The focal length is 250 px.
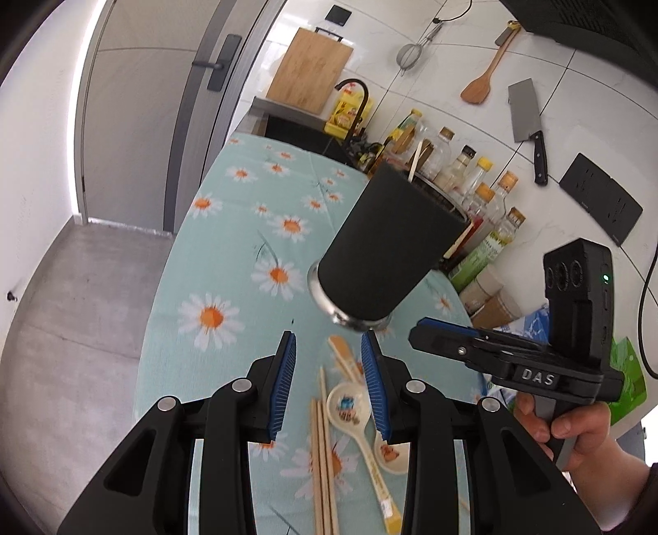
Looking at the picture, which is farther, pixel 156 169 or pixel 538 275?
pixel 156 169

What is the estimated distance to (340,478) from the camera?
156 millimetres

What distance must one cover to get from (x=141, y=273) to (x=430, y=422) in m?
1.44

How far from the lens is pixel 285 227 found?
35.3 cm

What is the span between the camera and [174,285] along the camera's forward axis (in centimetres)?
21.1

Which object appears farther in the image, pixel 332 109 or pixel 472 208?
pixel 332 109

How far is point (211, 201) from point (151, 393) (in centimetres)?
26.8

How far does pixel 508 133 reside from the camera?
409 millimetres

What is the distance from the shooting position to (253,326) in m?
0.23

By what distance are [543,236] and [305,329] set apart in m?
0.45

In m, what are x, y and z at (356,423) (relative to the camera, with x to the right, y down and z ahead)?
(0.023, 0.129, 0.194)

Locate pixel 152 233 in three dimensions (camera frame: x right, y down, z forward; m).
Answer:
(-1.086, -0.258, 1.264)

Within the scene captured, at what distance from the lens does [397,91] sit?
33.30 inches

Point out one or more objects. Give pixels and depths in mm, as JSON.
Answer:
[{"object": "daisy tablecloth", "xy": [214, 316], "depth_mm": 212}, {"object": "dark utensil holder", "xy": [391, 251], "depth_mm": 220}]

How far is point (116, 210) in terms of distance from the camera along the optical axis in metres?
1.06

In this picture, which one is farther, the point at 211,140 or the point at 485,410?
the point at 211,140

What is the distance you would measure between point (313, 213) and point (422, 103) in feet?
2.20

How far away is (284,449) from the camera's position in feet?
0.52
